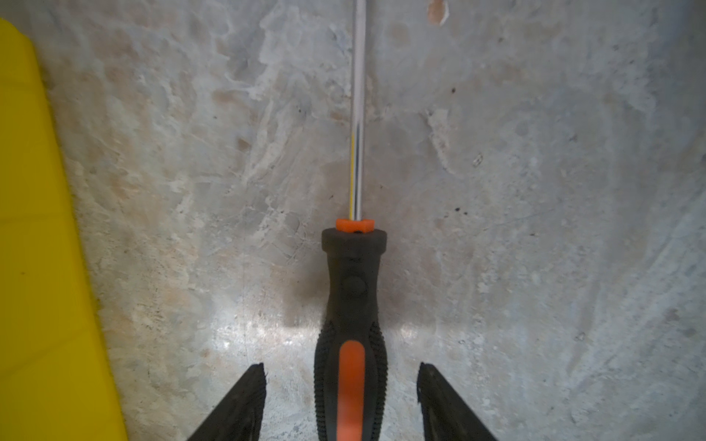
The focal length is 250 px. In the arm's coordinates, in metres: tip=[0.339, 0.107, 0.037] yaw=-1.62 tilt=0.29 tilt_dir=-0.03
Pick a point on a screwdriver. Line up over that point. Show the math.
Screwdriver: at (352, 290)
Spot straight below the gripper: (347, 367)
Gap right in the image ≈ 0.002 m
Gap up in the image ≈ 0.029 m
Image right, in the arm's axes = (cos(yaw), sin(yaw)) = (cos(-1.62), sin(-1.62)) = (-0.049, -0.999)
Image up, in the arm's axes = (-sin(yaw), cos(yaw)) = (0.999, -0.049)
Move = gap right · image right + gap up · image up = 0.002 · (-0.049, -0.999) + 0.029 · (0.999, -0.049) = (0.029, -0.003) m
Goal = tip + move = (0.339, 0.107) + (0.029, -0.003) = (0.368, 0.104) m
Distance to move = √(0.029² + (-0.003)²) = 0.029 m
Already lined up (within 0.02 m)? 0.029 ≥ 0.02, so no
